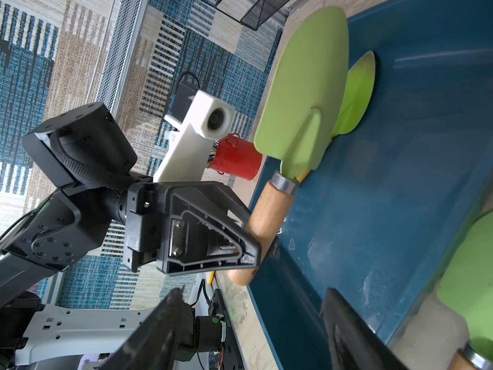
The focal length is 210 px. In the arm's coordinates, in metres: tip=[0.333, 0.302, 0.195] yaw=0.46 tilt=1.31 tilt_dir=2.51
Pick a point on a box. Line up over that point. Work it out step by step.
Box: pixel (413, 155)
Spot straight below the gripper: (399, 309)
Error right in the image ≈ 0.024 m
Error up in the image ≈ 0.129 m
Image right, in the arm's axes = (cos(yaw), sin(yaw)) = (cos(0.46), sin(0.46)) = (0.896, 0.444)
Image up, in the arm's axes = (-sin(yaw), cos(yaw)) = (-0.444, 0.896)
Move = error right · image right + error up · image up = 0.024 · (0.896, 0.444) + 0.129 · (-0.444, 0.896) = (-0.036, 0.126) m
Target = tip + move = (0.333, 0.302) + (-0.036, 0.126) = (0.297, 0.428) m
Length of the move = √((-0.036)² + 0.126²) = 0.131 m
Lined up already (within 0.02 m)? 0.131 ≥ 0.02, so no
